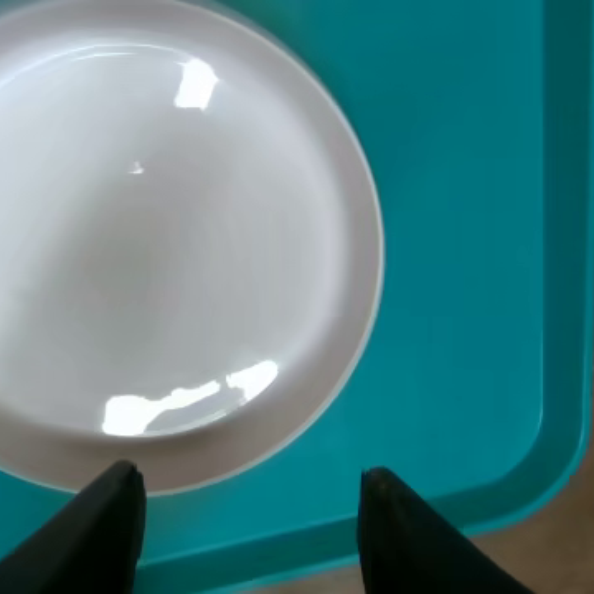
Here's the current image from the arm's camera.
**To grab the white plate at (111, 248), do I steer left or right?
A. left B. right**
A

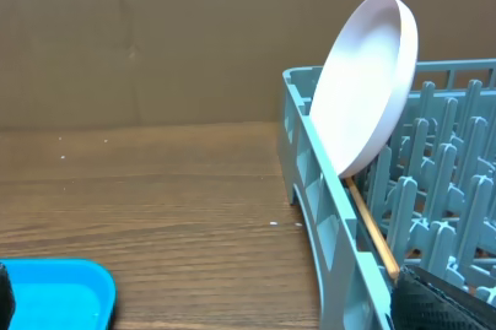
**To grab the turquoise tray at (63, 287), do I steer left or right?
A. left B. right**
A

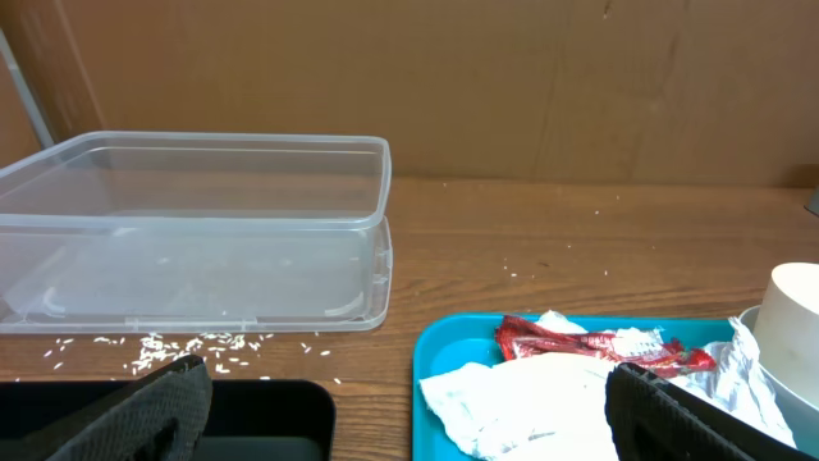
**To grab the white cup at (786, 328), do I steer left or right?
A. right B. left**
A

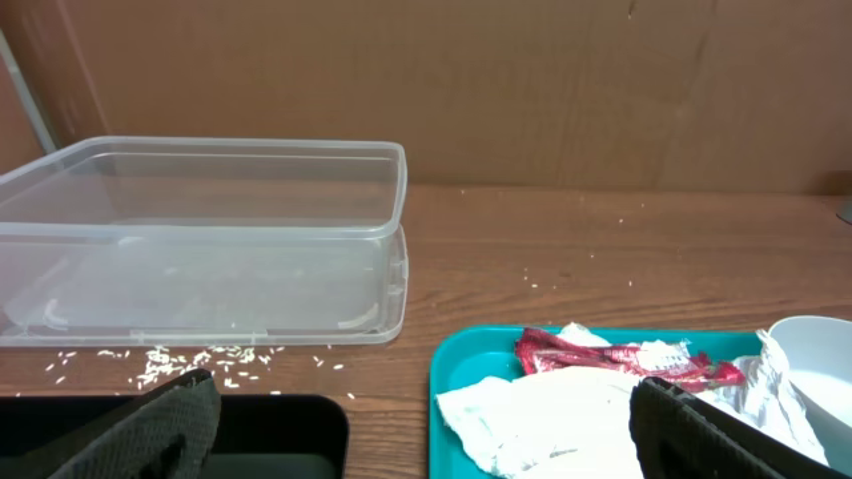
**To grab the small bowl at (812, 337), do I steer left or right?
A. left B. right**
B

